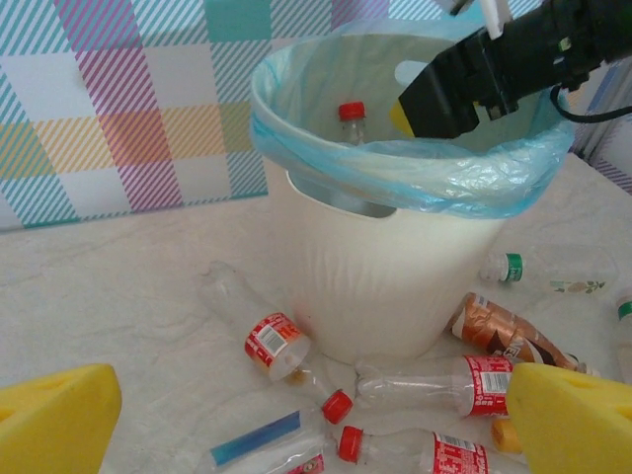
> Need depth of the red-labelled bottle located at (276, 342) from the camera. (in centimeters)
around 41.4 centimeters
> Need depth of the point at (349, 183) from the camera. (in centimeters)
around 25.2 centimeters
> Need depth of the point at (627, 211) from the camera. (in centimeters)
around 68.3 centimeters
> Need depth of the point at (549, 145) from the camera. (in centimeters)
around 26.2 centimeters
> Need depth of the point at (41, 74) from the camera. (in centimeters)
around 50.8 centimeters
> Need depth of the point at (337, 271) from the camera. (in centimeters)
around 34.2 centimeters
